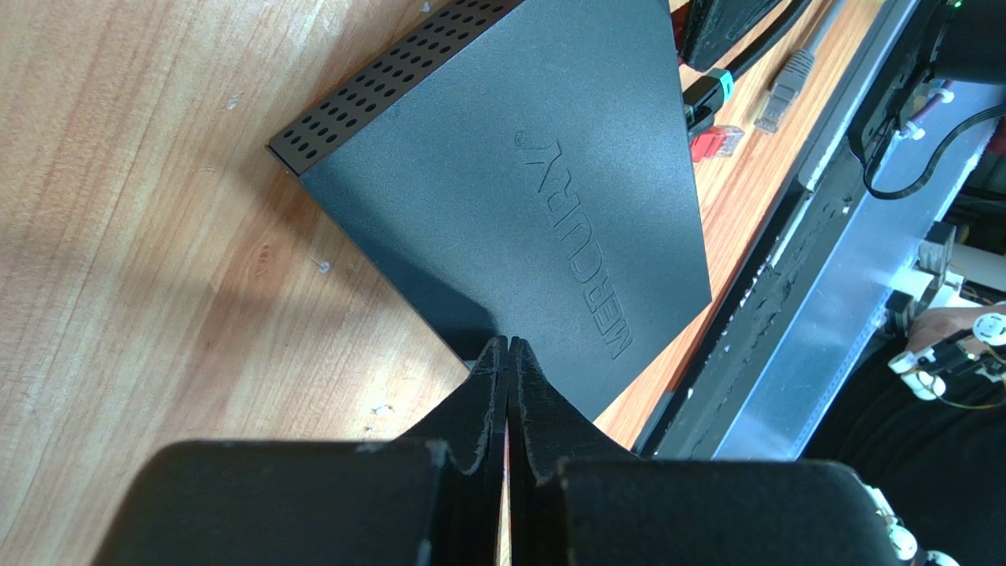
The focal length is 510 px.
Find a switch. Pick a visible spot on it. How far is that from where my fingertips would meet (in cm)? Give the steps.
Where the fingertips would meet: at (507, 353), depth ≈ 14.9 cm
Switch: at (520, 178), depth ≈ 12.6 cm
Ahead = object depth - fingertip depth = 12.6 - 14.9 = -2.3 cm
Right of the fingertips ≈ 0.3 cm
Down from the fingertips ≈ -4.6 cm
Total distance = √(ahead² + right² + down²) = √((-2.3)² + 0.3² + (-4.6)²) = 5.2 cm
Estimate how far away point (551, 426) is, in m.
0.085
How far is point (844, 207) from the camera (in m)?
0.387
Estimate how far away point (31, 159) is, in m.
0.088
